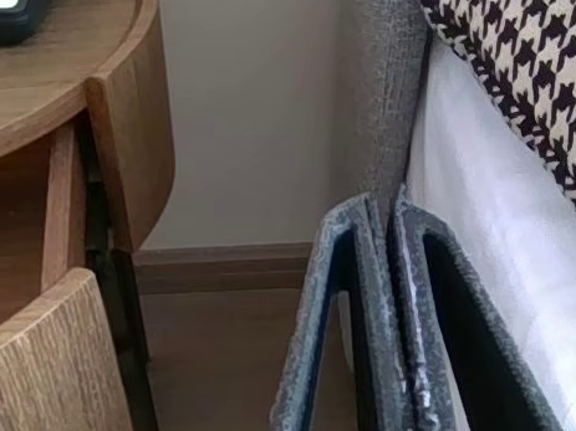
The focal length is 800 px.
The point at (209, 138) is at a depth of 40in.
From the lens, the point at (81, 357) is about 15in away.
Between the point at (266, 263) and the point at (539, 52), the distance is 32in.
The point at (258, 404) has a depth from the camera of 40in.
